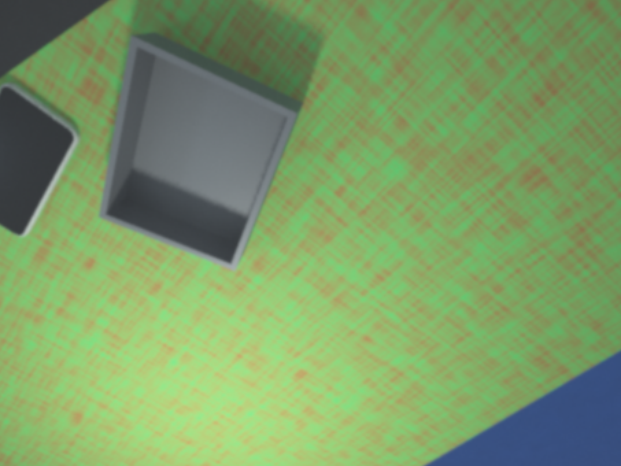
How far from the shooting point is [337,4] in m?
0.352

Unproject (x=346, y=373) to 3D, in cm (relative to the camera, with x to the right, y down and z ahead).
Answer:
(4.7, 18.2, 53.9)

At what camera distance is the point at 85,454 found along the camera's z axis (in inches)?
26.59

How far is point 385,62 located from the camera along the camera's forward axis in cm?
36.7

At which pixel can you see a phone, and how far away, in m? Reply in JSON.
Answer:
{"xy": [17, 159], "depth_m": 0.440}

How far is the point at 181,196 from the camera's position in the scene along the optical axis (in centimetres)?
44.4

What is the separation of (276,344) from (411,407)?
20.5cm

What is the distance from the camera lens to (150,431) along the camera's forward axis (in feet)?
2.075

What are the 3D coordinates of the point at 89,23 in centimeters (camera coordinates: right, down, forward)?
(-18.5, -17.5, 38.2)

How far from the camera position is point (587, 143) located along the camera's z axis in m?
0.377

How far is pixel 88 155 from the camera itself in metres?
0.438

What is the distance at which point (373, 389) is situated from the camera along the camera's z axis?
0.547 metres

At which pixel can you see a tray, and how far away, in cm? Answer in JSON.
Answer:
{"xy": [193, 150], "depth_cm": 42.0}
